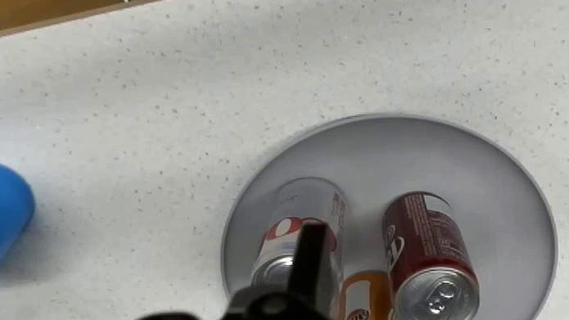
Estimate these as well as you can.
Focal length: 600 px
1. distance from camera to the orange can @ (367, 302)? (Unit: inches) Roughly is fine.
~17 inches.
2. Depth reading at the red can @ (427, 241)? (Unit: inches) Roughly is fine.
~15 inches.
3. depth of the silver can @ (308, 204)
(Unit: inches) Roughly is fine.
~16 inches.
